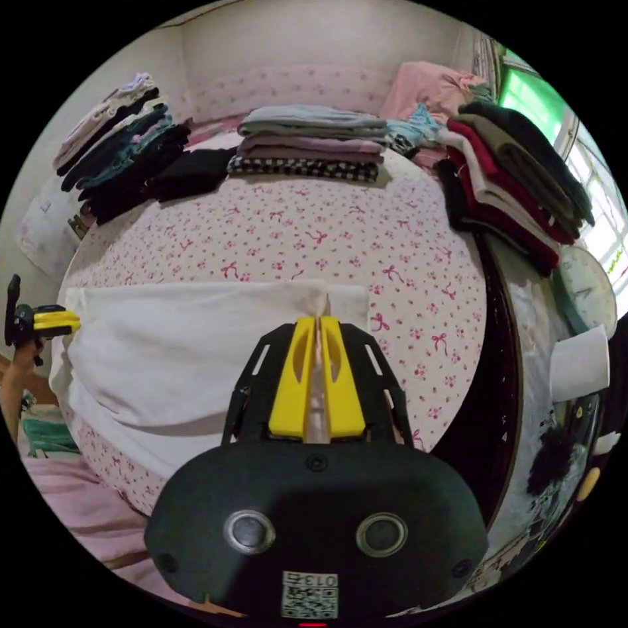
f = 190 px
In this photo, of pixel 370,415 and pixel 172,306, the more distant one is pixel 172,306.
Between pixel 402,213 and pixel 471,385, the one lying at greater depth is pixel 402,213.
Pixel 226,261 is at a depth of 11.8 in.
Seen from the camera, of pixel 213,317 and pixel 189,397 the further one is pixel 213,317.
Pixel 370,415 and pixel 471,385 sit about 12.0 in from each other.
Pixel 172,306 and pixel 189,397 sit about 6.1 in from each other.
